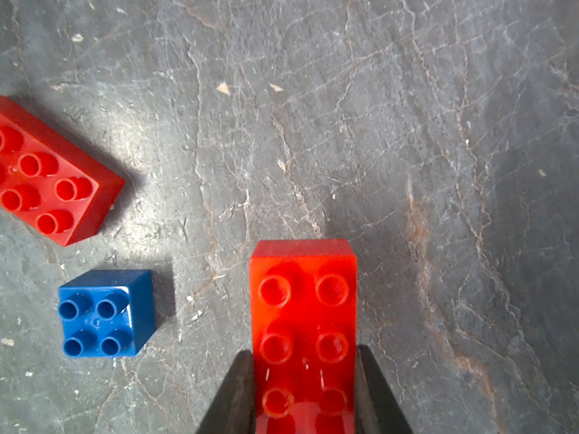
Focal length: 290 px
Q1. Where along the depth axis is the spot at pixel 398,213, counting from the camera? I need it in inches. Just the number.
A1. 5.6

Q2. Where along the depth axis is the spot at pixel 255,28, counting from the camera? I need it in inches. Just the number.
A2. 5.1

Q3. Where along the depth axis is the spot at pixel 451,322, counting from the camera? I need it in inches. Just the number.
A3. 6.0

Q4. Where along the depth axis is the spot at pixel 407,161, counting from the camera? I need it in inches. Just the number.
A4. 5.4

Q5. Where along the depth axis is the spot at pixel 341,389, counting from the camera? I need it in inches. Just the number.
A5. 3.5

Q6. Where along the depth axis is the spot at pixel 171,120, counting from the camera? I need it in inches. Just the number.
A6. 5.4

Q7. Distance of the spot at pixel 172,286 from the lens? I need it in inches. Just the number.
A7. 6.0

